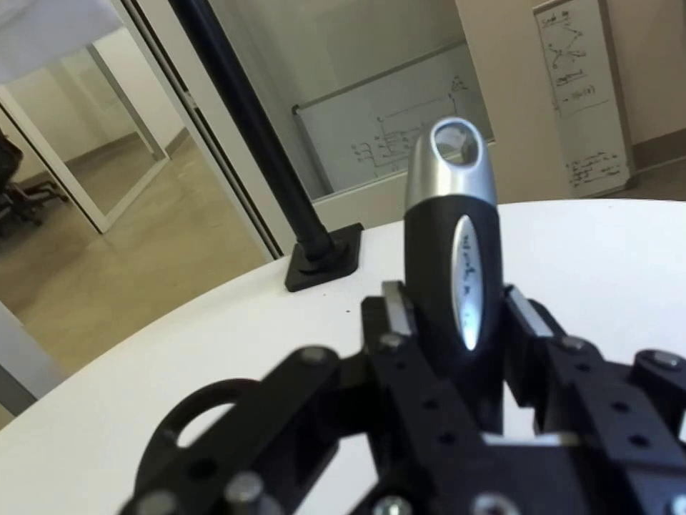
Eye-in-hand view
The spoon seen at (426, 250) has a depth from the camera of 0.14 m.
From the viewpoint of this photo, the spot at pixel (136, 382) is 0.52 m away.
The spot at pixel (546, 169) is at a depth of 1.58 m.
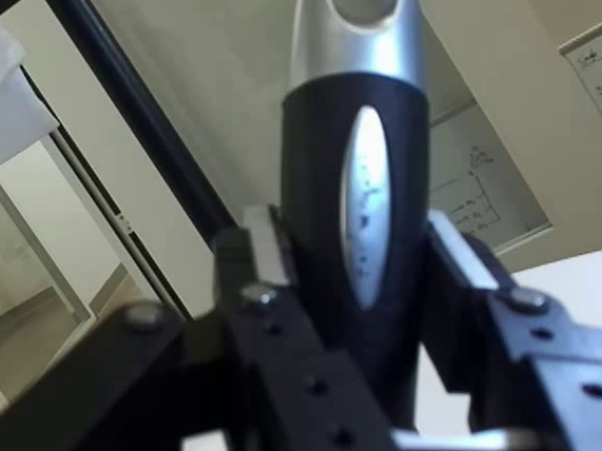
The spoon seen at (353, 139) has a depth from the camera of 0.14 m.
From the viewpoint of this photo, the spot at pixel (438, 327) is 0.15 m away.
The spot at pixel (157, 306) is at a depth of 0.12 m.
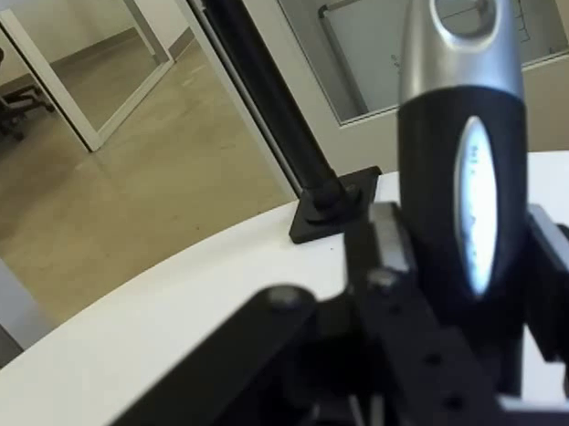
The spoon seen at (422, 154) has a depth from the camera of 0.14 m.
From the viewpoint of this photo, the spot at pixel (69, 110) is 3.68 m away.
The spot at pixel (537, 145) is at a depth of 1.70 m.
